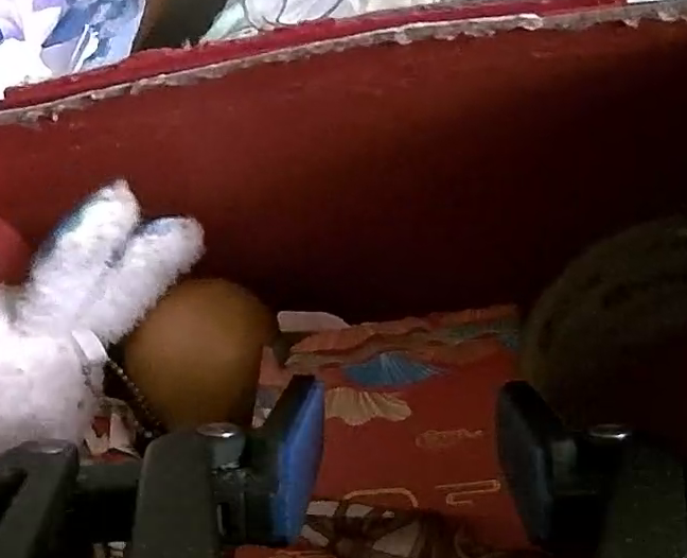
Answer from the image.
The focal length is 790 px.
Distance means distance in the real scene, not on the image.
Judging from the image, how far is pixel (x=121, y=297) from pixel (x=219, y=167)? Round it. They're about 5 centimetres apart.
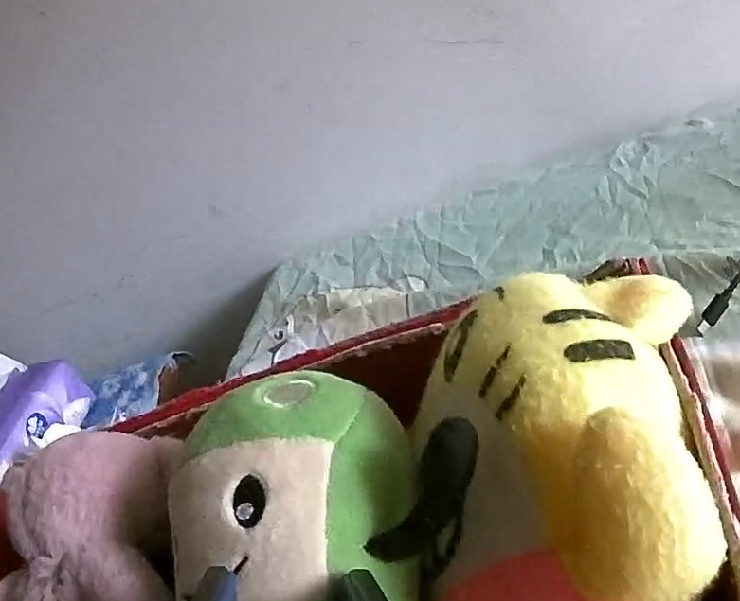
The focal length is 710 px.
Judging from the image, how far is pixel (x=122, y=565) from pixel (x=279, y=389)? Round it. They're about 7 centimetres apart.
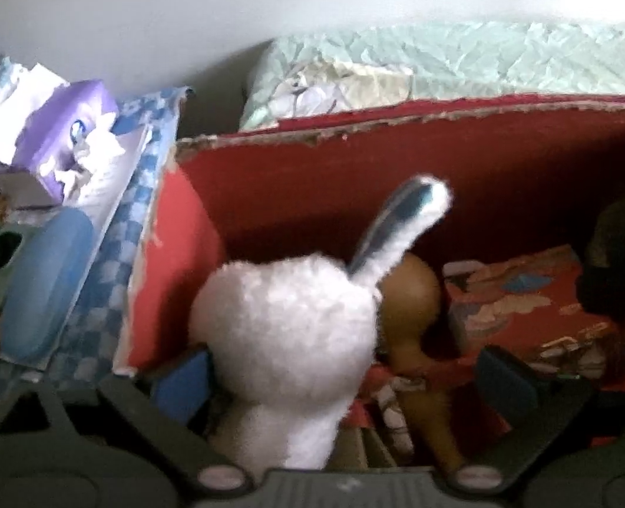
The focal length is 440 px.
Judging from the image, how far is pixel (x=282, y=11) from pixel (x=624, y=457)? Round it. They're about 58 centimetres apart.
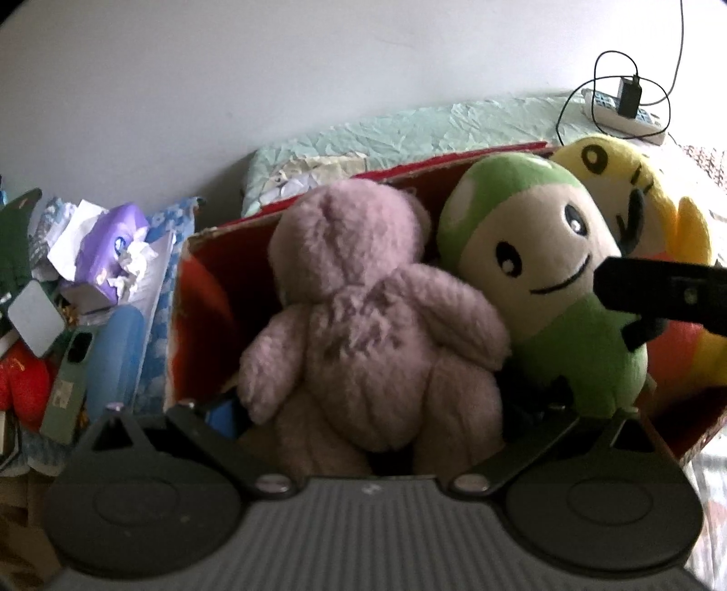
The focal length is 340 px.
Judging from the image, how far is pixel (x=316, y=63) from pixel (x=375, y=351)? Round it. They're about 50 centimetres apart.
